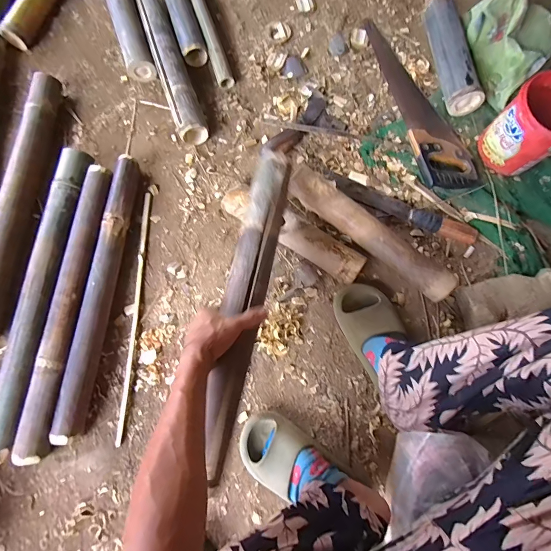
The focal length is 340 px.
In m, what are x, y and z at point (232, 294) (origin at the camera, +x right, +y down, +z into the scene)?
(-0.063, 0.028, 0.511)

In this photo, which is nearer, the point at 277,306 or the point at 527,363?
the point at 527,363

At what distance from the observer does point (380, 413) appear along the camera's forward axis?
2.094ft

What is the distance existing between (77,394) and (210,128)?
2.011ft

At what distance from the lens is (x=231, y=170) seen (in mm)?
756

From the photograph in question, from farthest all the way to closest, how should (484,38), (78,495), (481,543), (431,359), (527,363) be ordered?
(484,38) → (78,495) → (431,359) → (527,363) → (481,543)

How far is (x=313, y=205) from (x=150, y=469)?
1.716 feet

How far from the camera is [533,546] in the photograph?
0.32 meters

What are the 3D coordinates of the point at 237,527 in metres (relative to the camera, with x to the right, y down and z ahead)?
(-0.065, 0.445, 0.609)

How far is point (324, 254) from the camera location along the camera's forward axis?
26.37 inches

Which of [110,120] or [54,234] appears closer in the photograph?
[54,234]

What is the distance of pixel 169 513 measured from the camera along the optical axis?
0.30 meters

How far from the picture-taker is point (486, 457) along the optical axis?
50.3cm

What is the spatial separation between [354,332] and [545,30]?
0.77 m

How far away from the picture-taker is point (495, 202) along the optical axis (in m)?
0.68

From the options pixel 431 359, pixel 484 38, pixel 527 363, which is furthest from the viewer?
pixel 484 38

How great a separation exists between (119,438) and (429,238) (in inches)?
28.59

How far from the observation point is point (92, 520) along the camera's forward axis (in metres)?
0.63

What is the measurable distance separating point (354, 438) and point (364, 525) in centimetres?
16.2

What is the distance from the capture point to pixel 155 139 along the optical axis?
78.5 centimetres

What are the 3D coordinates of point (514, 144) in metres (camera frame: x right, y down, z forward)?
(0.480, -0.264, 0.649)

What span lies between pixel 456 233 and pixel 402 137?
0.25 metres

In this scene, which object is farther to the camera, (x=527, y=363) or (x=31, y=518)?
(x=31, y=518)
